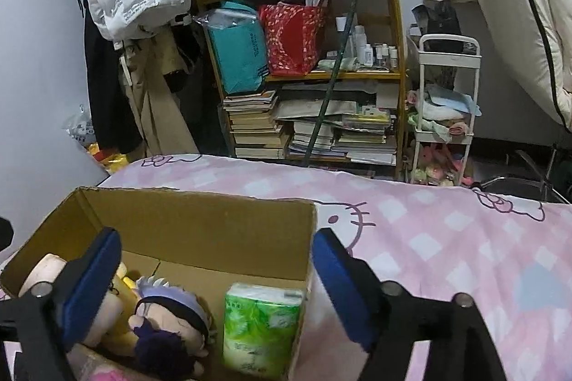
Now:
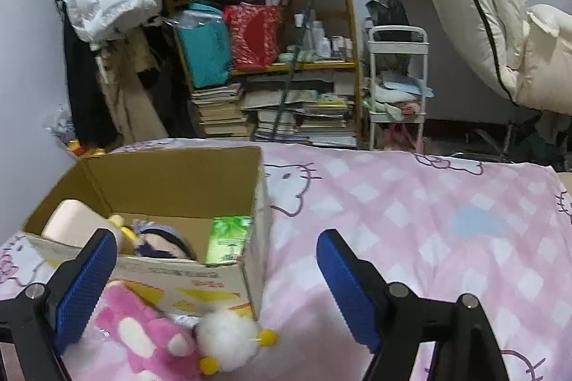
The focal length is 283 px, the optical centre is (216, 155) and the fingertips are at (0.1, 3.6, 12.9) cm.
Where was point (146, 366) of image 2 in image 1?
out of view
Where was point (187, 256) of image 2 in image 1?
[203, 335]
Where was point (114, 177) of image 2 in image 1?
[118, 214]
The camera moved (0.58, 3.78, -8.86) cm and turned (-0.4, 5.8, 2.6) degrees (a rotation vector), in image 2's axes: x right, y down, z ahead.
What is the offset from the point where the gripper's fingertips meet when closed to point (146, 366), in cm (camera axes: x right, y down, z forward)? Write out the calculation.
In image 1: out of view, so can't triangulate
Estimated depth ≈ 18.5 cm
Right of the camera ≈ -6.0 cm
Down from the camera ≈ 17.9 cm
From the fingertips = (right, down, depth) - fingertips = (-6.0, 17.9, 18.5) - (0.1, 3.6, 12.9) = (-6.1, 14.3, 5.6) cm
Would the fingertips close on that exact spot? no
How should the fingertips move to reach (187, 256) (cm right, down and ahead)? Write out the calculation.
In image 1: (203, 335)
Lens distortion: too large to triangulate
Estimated depth ≈ 28.5 cm
Right of the camera ≈ -3.1 cm
Down from the camera ≈ 10.7 cm
From the fingertips = (right, down, depth) - fingertips = (-3.1, 10.7, 28.5) - (0.1, 3.6, 12.9) = (-3.2, 7.1, 15.6) cm
Would the fingertips close on that exact spot? no
